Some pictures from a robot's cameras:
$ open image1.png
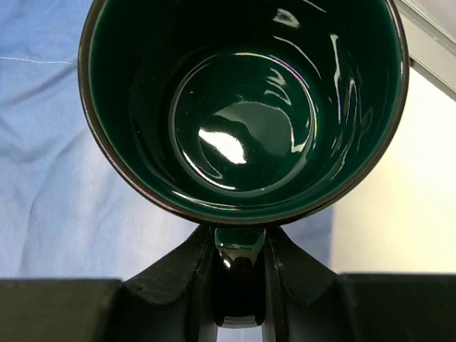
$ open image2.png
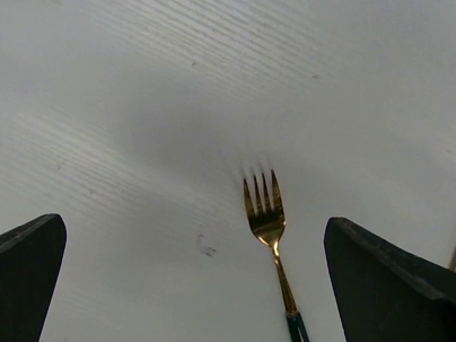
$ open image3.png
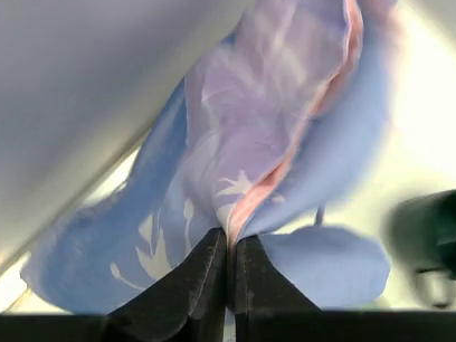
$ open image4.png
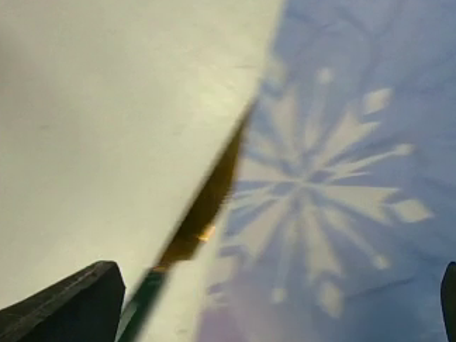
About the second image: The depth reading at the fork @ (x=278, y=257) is 29.4 cm.
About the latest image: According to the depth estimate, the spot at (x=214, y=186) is 28.5 cm from the camera.
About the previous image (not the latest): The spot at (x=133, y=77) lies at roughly 34.9 cm from the camera.
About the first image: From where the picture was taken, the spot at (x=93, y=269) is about 20.1 cm away.
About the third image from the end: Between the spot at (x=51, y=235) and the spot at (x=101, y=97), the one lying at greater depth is the spot at (x=101, y=97).
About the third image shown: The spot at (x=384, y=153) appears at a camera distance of 52.3 cm.
